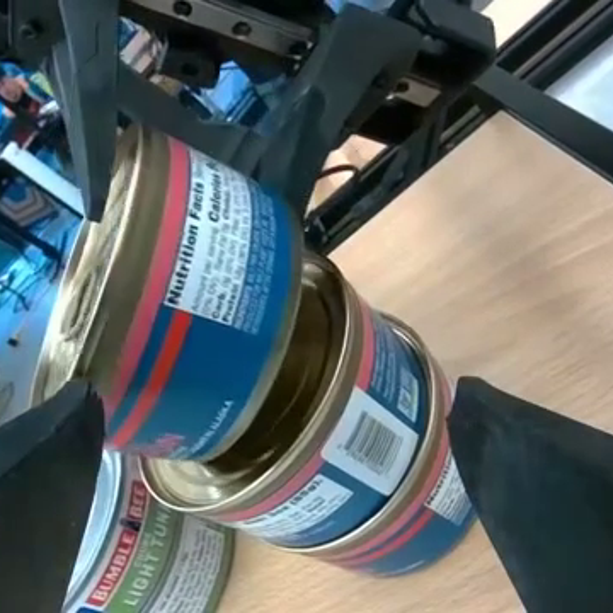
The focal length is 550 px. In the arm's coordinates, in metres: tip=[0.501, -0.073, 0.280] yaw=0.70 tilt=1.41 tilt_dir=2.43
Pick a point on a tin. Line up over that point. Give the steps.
Tin: pixel (172, 320)
Going straight down, the gripper lands at: (518, 600)
Error right in the image ≈ -0.007 m
Error up in the image ≈ 0.016 m
Image right, in the arm's axes = (cos(yaw), sin(yaw)) = (cos(0.70), sin(0.70)) = (0.765, 0.644)
Image up, in the arm's axes = (-sin(yaw), cos(yaw)) = (-0.644, 0.765)
Move = error right · image right + error up · image up = -0.007 · (0.765, 0.644) + 0.016 · (-0.644, 0.765) = (-0.016, 0.008) m
Goal = tip + move = (0.501, -0.073) + (-0.016, 0.008) = (0.485, -0.065) m
Distance to move = √((-0.016)² + 0.008²) = 0.018 m
Lined up before the move (within 0.02 m)? 0.018 < 0.02, so yes
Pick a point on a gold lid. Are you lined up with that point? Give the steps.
Gold lid: pixel (206, 487)
Going straight down, the gripper lands at: (518, 600)
Error right in the image ≈ -0.040 m
Error up in the image ≈ 0.016 m
Image right, in the arm's axes = (cos(yaw), sin(yaw)) = (cos(0.70), sin(0.70)) = (0.765, 0.644)
Image up, in the arm's axes = (-sin(yaw), cos(yaw)) = (-0.644, 0.765)
Move = error right · image right + error up · image up = -0.040 · (0.765, 0.644) + 0.016 · (-0.644, 0.765) = (-0.041, -0.014) m
Goal = tip + move = (0.501, -0.073) + (-0.041, -0.014) = (0.460, -0.087) m
Distance to move = √((-0.041)² + (-0.014)²) = 0.043 m
Lined up (within 0.02 m)? 0.043 ≥ 0.02, so no
